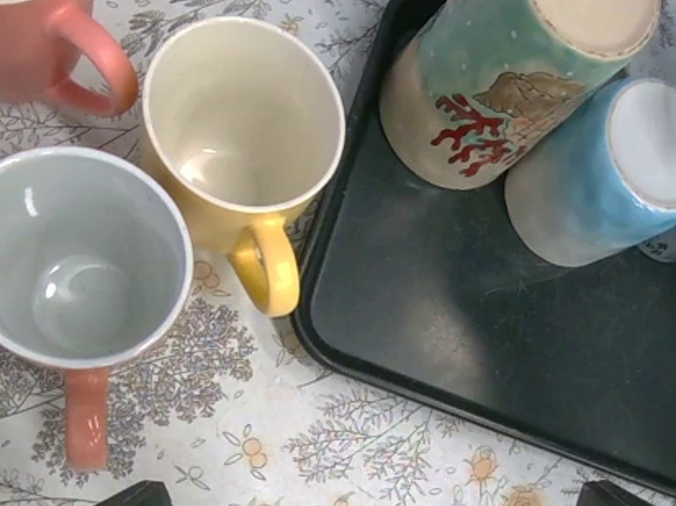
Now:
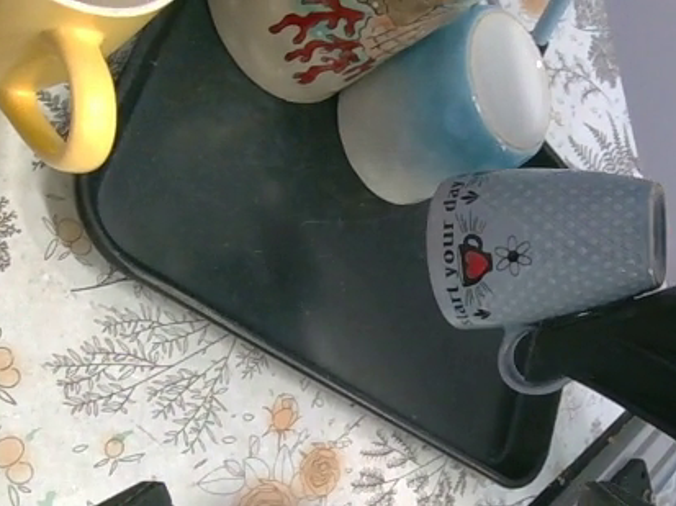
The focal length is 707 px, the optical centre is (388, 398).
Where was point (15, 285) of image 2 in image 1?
[257, 390]
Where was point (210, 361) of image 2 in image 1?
[413, 426]
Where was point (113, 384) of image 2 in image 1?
[335, 455]
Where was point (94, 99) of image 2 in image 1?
[281, 265]
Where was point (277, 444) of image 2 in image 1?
[479, 491]
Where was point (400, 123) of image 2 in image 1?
[559, 193]
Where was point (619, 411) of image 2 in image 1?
out of view
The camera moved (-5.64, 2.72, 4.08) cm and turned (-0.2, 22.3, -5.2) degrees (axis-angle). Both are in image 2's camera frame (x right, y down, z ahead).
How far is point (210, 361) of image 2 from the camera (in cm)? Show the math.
In image 1: (413, 426)
Lens distortion: small
Without the rotation = (413, 426) rotated by (0.2, -22.3, 5.2) degrees = (124, 414)
Disparity in x = 124 - 210 = -86 px
Pixels from centre = 124 - 388 = -264 px
Depth = (focal length × move right - pixels from centre × move ahead) / disparity = (707 × (-5.64) - (-264) × 4.08) / (-86) = (-3987.48 - (-1077.12)) / (-86) = -2910.36 / (-86) = 33.8 cm
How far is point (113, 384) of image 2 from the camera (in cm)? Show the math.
In image 1: (335, 455)
Lens distortion: small
Without the rotation = (335, 455) rotated by (0.2, -22.3, 5.2) degrees = (29, 440)
Disparity in x = 29 - 113 = -84 px
Pixels from centre = 29 - 388 = -359 px
Depth = (focal length × move right - pixels from centre × move ahead) / disparity = (707 × (-5.64) - (-359) × 4.08) / (-84) = (-3987.48 - (-1464.72)) / (-84) = -2522.76 / (-84) = 30.0 cm
